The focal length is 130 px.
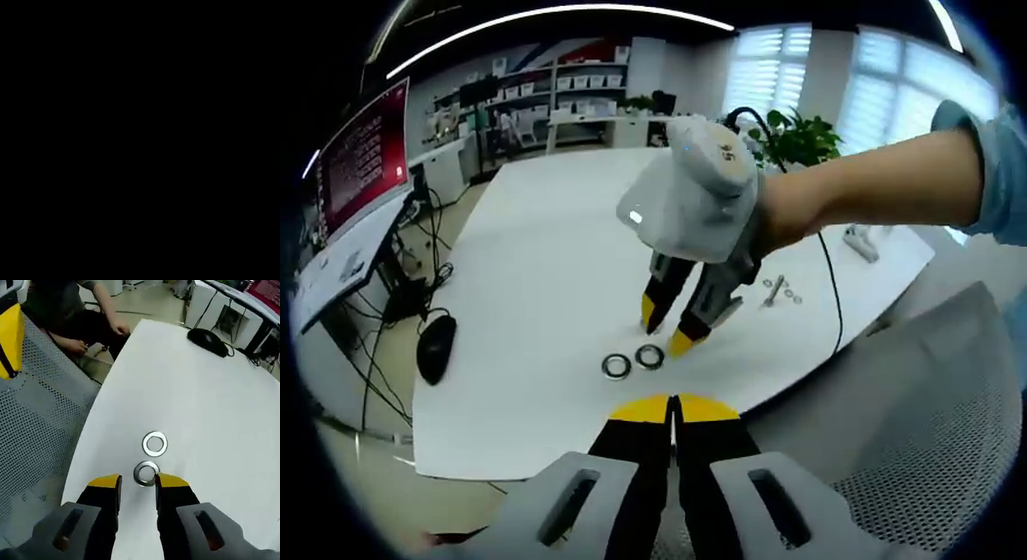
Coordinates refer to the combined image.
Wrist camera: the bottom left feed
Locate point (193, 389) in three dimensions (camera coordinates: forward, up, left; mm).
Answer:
(212, 53, -97)

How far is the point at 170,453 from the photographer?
0.177 metres

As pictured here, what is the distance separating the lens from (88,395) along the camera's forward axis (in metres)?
0.199

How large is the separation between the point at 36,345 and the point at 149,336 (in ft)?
0.807

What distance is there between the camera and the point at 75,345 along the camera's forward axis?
0.628m

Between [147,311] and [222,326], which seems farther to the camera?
[147,311]

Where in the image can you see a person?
[81, 309]

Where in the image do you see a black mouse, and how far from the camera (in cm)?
(208,339), 23.5 cm

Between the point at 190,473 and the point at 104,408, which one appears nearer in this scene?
the point at 190,473

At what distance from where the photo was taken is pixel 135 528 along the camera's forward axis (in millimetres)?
139

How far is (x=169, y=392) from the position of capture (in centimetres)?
20.8

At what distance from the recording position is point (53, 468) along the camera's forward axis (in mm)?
168

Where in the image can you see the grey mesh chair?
(8, 431)

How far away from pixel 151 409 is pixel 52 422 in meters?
0.152

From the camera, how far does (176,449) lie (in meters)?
0.179

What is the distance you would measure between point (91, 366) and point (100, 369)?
0.125m

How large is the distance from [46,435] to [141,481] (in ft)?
0.500

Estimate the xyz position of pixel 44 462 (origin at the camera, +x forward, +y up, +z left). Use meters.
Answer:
(0.151, -0.068, 0.147)

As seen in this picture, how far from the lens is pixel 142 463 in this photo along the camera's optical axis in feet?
0.564

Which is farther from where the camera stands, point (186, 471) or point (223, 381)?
point (223, 381)
